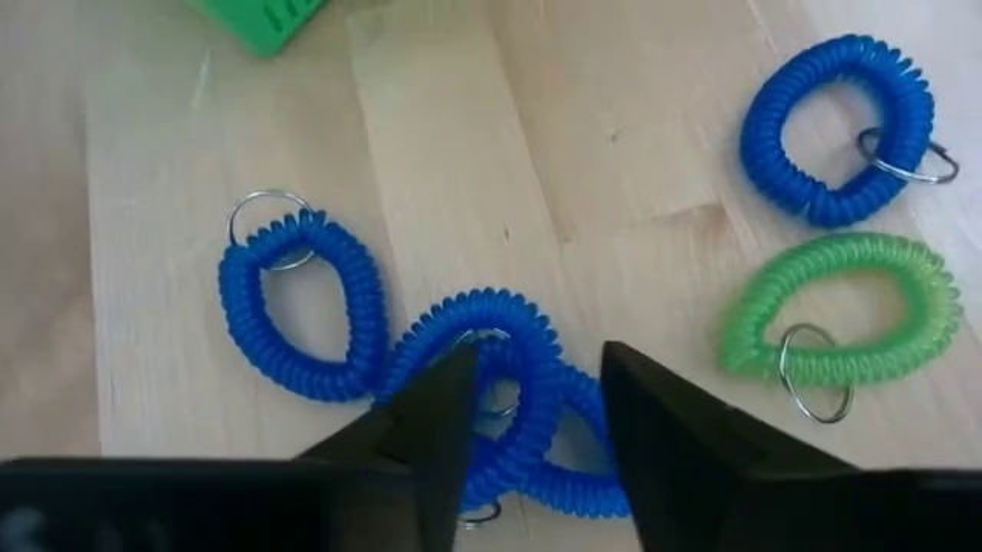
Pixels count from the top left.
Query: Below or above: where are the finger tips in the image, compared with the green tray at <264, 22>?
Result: Below.
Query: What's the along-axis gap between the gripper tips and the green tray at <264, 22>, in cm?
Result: 7.3 cm.
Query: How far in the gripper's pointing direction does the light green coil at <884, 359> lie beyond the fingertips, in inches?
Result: 0.4 in.
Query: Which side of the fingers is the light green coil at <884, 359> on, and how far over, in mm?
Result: 84 mm to the right.
